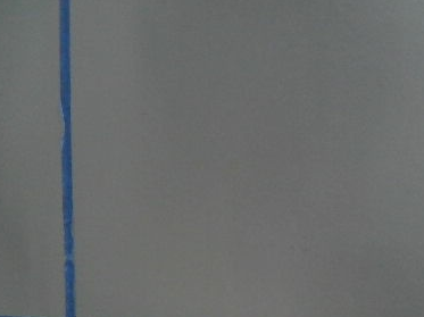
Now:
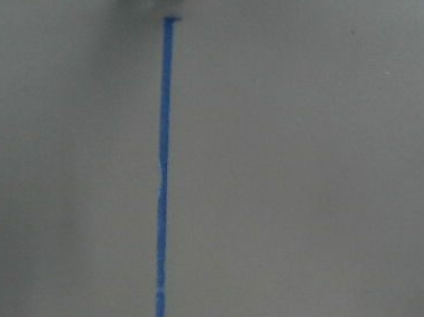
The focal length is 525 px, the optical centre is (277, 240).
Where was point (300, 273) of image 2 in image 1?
[230, 231]
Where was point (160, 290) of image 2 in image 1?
[69, 258]
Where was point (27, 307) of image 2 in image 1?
out of view
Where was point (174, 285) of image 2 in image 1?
[86, 252]
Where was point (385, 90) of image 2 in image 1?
[322, 8]
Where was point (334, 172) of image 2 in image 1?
[265, 108]
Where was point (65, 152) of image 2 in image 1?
out of view
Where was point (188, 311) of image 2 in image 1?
[102, 283]
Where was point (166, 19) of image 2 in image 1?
out of view
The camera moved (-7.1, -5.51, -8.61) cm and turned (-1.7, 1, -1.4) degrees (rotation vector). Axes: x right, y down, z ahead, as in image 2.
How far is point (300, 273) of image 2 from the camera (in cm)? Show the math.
Match in image 1: (230, 231)
Lens distortion: small
Corrected for the turn = (230, 231) rotated by (1.7, -1, 1.4) degrees = (221, 214)
Shift in x = 221 - 300 = -79 px
Pixels from centre = 221 - 277 = -56 px
Depth = (focal length · move right - pixels from centre · move ahead) / shift = (525 · (-7.1) - (-56) · (-8.61)) / (-79) = (-3727.5 - 482.16) / (-79) = -4209.66 / (-79) = 53.3 cm
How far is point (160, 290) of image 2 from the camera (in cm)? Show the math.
Match in image 1: (69, 258)
Lens distortion: small
Corrected for the turn = (69, 258) rotated by (1.7, -1, 1.4) degrees = (58, 237)
Shift in x = 58 - 160 = -102 px
Pixels from centre = 58 - 277 = -219 px
Depth = (focal length · move right - pixels from centre · move ahead) / shift = (525 · (-7.1) - (-219) · (-8.61)) / (-102) = (-3727.5 - 1885.59) / (-102) = -5613.09 / (-102) = 55.0 cm
